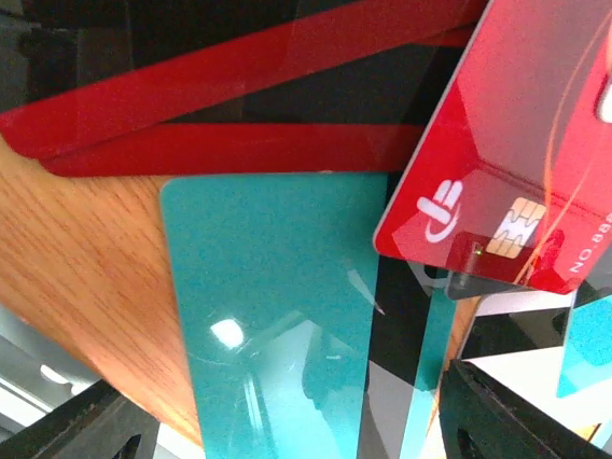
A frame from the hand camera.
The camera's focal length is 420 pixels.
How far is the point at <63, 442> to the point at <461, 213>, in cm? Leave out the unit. 6.9
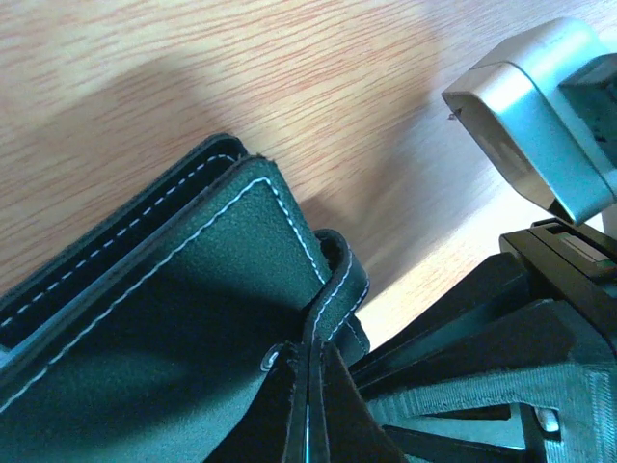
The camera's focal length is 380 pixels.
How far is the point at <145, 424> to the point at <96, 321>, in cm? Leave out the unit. 2.7
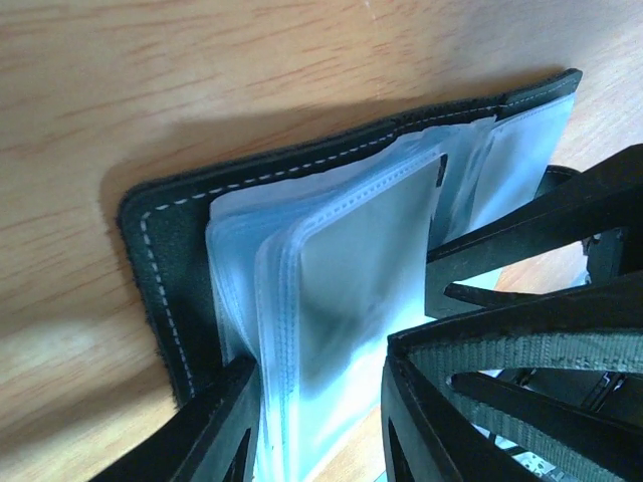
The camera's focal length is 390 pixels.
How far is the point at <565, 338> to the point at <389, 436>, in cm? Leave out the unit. 4.4
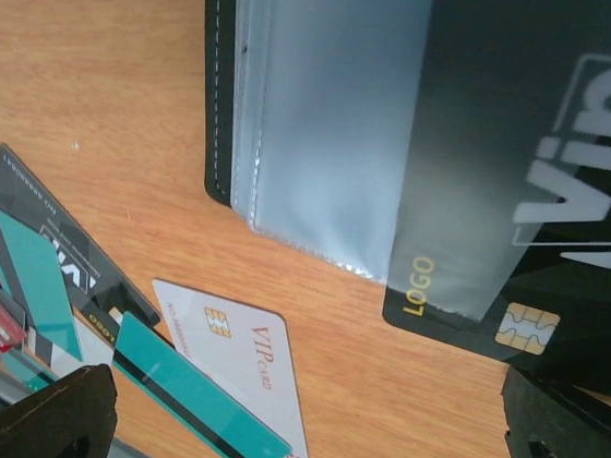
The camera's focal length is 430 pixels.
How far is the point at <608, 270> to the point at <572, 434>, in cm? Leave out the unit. 2.8
